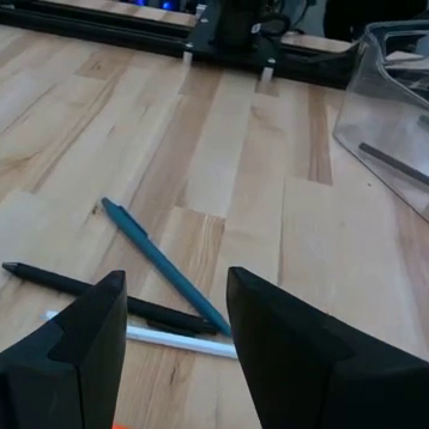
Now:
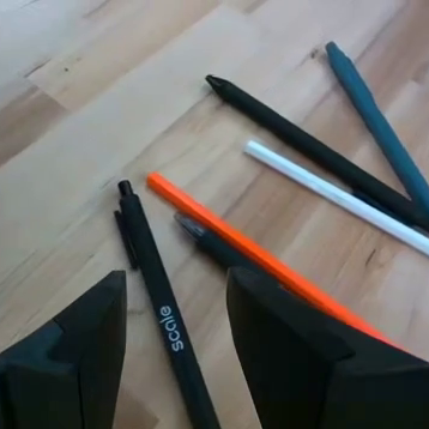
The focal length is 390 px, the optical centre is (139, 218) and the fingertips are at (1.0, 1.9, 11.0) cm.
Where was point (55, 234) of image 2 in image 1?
out of view
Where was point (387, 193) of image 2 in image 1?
[172, 314]
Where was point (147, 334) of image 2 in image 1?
out of view
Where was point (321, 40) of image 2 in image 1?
[99, 196]
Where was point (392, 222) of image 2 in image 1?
[180, 338]
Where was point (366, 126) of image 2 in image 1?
[146, 257]
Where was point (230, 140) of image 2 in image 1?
[35, 315]
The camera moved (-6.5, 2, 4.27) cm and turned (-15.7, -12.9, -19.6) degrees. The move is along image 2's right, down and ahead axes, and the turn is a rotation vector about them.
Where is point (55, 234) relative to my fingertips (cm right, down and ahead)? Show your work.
Match in image 1: out of view, so can't triangulate
Estimated depth ≈ 18.0 cm
Right of the camera = (x − centre x) × depth ÷ focal length = (55 − 139) × 18.0 ÷ 390 = -3.9 cm
Down from the camera = (y − centre y) × depth ÷ focal length = (234 − 218) × 18.0 ÷ 390 = 0.7 cm
From the fingertips = (right, down, depth) − fingertips = (-3.9, 0.7, 18.0) − (1.0, 1.9, 11.0) = (-4.9, -1.2, 7.0) cm
Between the fingers? no
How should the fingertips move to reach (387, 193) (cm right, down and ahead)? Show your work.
Match in image 1: (172, 314)
Lens distortion: small
Corrected for the turn = (172, 314) rotated by (15.7, 12.9, 19.6) degrees = (243, 229)
Disparity in x = 243 − 387 = -144 px
Pixels from centre = 243 − 139 = 104 px
Depth = (focal length × move right − pixels from centre × move ahead) ÷ disparity = (390 × (-6.5) − 104 × 4.27) ÷ (-144) = (-2535 − 444.08) ÷ (-144) = -2979.08 ÷ (-144) = 20.7 cm
Right of the camera ≈ 13.4 cm
Down from the camera ≈ -1.3 cm
From the fingertips = (right, down, depth) − fingertips = (13.4, -1.3, 20.7) − (1.0, 1.9, 11.0) = (12.4, -3.2, 9.7) cm
Between the fingers? no
